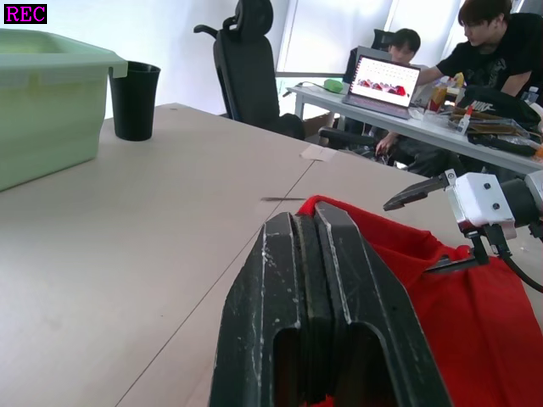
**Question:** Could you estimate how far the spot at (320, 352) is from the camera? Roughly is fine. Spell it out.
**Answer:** six centimetres

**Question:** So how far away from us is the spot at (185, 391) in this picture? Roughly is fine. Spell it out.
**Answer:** twenty-one centimetres

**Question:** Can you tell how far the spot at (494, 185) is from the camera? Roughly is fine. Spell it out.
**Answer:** thirty centimetres

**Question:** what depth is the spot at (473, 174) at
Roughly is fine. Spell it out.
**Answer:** thirty centimetres

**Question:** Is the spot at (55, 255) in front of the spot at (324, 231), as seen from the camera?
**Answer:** no

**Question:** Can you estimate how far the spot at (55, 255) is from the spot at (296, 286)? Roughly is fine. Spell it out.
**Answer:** thirty-one centimetres

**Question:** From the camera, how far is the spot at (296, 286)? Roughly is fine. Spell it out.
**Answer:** six centimetres

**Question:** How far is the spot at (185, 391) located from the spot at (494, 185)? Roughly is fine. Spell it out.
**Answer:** thirty centimetres

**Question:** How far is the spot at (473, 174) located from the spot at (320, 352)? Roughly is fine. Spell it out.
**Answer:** thirty centimetres

